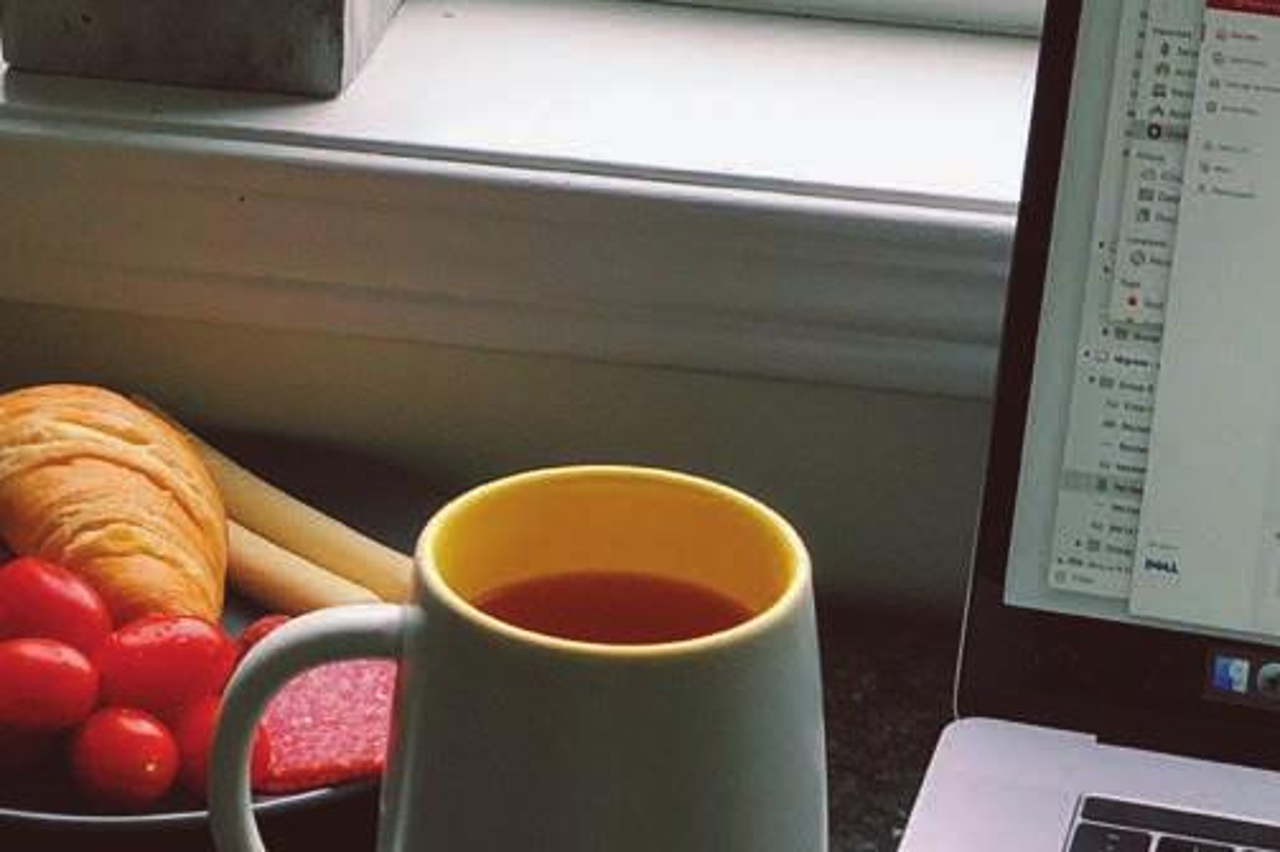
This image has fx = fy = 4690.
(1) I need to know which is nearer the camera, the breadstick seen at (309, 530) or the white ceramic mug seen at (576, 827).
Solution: white ceramic mug
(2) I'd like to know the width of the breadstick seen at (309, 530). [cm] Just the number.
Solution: 1.2
